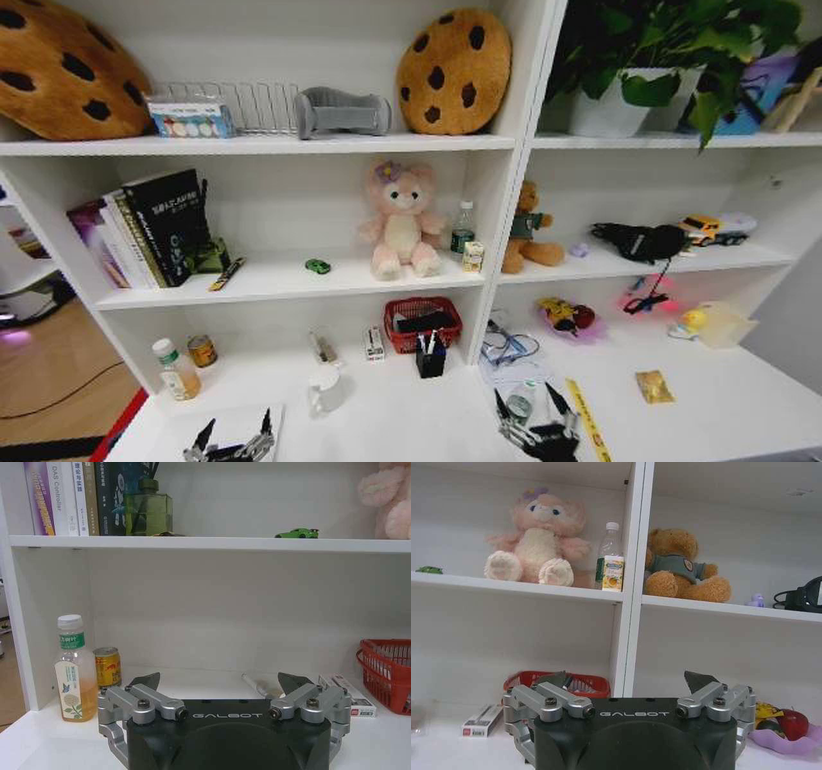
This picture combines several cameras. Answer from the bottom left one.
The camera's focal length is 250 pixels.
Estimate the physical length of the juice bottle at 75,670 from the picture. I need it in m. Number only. 0.207
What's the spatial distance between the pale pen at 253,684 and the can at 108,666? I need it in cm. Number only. 34.9
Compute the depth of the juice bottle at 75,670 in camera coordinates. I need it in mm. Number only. 458
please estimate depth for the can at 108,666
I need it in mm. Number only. 586
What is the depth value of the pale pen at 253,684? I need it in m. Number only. 0.620
